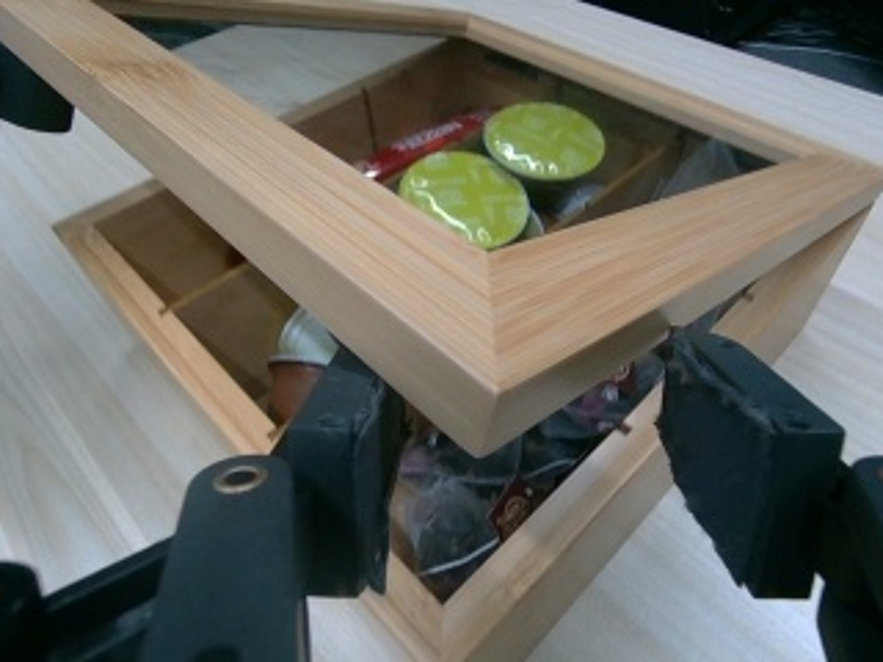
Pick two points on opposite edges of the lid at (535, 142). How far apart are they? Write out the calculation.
Actual size: about 5.1 cm
Endpoints: (487, 142), (602, 142)
Apparent size = 602 - 487 = 115 px
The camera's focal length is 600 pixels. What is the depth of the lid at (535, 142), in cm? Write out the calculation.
Distance = focal length * actual size / apparent size = 600 * 5.1 / 115 = 26.6 cm
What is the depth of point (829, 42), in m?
1.85
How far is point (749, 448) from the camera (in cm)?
7.1
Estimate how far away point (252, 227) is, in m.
0.10
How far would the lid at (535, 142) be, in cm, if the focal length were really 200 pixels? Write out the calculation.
Distance = focal length * actual size / apparent size = 200 * 5.1 / 115 = 8.9 cm
